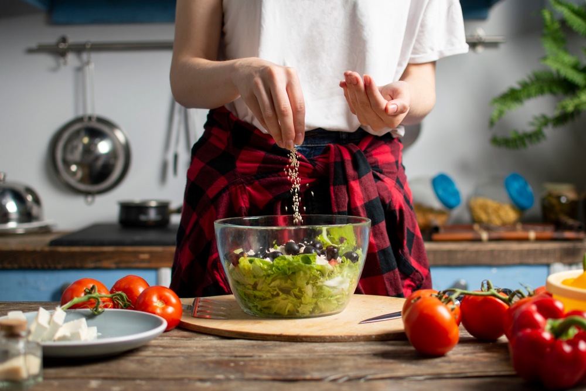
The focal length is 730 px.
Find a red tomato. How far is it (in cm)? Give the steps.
Location: (431, 326)
Edge pixels: (415, 301), (446, 352)
Size in pixels = sqrt((446 - 415)^2 + (352 - 301)^2) = 60 px
Actual size: about 7.4 cm
Distance from the camera = focal length * actual size / size in pixels = 730 * 7.4 / 60 = 90.0 cm
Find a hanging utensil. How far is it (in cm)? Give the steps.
Location: (91, 146)
Edge pixels: (86, 46), (92, 203)
Size in pixels = sqrt((92 - 86)^2 + (203 - 46)^2) = 157 px
Actual size: about 46.5 cm
Distance from the camera = focal length * actual size / size in pixels = 730 * 46.5 / 157 = 216.2 cm
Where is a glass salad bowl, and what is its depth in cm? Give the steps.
Location: (292, 262)
Edge pixels: (222, 264), (364, 261)
Size in pixels = sqrt((364 - 222)^2 + (264 - 261)^2) = 142 px
Actual size: about 19.8 cm
Distance from the camera = focal length * actual size / size in pixels = 730 * 19.8 / 142 = 101.8 cm
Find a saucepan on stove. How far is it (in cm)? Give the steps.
Location: (146, 213)
Edge pixels: (119, 214), (180, 211)
Size in pixels = sqrt((180 - 119)^2 + (214 - 211)^2) = 61 px
Actual size: about 16.9 cm
Distance from the camera = focal length * actual size / size in pixels = 730 * 16.9 / 61 = 202.2 cm
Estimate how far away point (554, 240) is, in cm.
190.3
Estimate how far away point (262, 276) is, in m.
1.006
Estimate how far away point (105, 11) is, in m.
2.148
